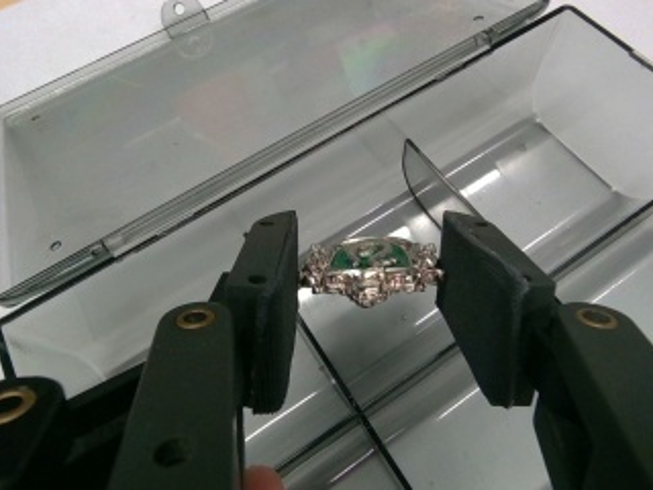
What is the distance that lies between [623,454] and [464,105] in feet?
0.411

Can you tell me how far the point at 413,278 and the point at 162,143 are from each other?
128mm

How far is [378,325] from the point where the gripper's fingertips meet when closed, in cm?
3.1

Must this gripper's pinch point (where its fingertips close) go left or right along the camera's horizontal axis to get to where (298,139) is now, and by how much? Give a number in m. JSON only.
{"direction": "left", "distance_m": 0.021}

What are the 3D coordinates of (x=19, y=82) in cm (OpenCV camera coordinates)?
(-14.0, -7.4, 20.3)

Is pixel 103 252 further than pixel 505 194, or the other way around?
pixel 505 194

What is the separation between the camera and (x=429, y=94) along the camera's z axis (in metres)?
0.132

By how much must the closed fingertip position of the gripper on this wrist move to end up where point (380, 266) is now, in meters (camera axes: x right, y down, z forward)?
(-0.002, -0.002, -0.018)

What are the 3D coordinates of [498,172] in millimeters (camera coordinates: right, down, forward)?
(63, -26, 159)

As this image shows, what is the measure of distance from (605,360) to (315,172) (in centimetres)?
11.9

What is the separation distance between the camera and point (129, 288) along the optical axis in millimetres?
138

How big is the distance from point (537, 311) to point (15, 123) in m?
0.213

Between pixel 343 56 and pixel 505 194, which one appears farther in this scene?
pixel 343 56

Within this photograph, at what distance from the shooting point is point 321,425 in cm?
12.5

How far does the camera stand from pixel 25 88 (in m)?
0.201

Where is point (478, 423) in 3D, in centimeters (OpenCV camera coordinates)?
(4.3, 5.1, 12.4)

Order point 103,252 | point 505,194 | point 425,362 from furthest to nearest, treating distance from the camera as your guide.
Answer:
point 505,194
point 425,362
point 103,252

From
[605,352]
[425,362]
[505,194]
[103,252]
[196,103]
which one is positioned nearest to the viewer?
[605,352]

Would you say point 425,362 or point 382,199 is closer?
point 425,362

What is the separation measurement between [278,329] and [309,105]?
0.124 meters

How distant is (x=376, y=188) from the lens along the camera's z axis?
158 mm

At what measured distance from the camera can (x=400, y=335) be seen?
0.443 ft

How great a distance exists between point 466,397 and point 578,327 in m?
0.067

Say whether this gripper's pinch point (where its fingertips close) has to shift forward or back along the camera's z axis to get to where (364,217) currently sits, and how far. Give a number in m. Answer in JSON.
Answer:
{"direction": "forward", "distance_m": 0.042}

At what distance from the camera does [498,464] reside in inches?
4.71

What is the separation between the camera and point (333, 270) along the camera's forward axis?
0.094 meters

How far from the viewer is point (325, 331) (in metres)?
0.138
